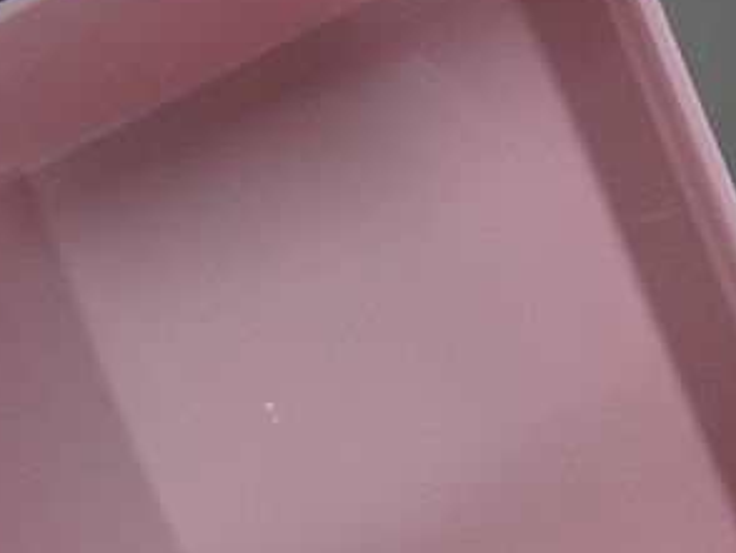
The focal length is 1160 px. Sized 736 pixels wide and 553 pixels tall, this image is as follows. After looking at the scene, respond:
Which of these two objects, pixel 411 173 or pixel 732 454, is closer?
pixel 732 454

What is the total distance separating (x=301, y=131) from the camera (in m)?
0.385

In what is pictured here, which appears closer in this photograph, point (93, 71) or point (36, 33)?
point (36, 33)

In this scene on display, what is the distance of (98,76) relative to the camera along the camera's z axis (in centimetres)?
36.0

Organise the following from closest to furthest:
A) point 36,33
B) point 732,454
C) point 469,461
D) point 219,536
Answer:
point 36,33 < point 732,454 < point 469,461 < point 219,536

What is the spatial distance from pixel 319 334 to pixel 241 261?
36mm

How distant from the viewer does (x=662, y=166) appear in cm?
35.2

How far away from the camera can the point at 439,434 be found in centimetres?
37.6

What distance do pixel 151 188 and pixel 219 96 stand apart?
0.129 feet

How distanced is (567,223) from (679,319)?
0.046 meters

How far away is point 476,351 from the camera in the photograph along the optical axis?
37.1cm

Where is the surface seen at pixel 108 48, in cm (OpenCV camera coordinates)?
(-7.4, -6.5, 34.4)

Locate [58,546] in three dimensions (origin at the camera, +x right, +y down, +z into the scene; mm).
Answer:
(-111, 97, 418)

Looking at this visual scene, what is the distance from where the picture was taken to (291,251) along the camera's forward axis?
38.8 centimetres

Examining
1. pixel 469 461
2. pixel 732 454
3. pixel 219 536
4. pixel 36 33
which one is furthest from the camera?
pixel 219 536

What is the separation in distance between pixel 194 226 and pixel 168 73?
5.2 cm

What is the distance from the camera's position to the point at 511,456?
1.213 feet

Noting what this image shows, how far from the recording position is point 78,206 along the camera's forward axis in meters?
0.410

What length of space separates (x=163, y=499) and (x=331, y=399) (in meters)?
0.072

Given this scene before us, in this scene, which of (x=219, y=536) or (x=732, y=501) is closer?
(x=732, y=501)

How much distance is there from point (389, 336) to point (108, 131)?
0.120 metres

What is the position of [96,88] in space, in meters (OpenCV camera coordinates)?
(-0.083, -0.057, 0.367)

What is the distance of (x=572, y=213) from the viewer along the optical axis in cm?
36.1
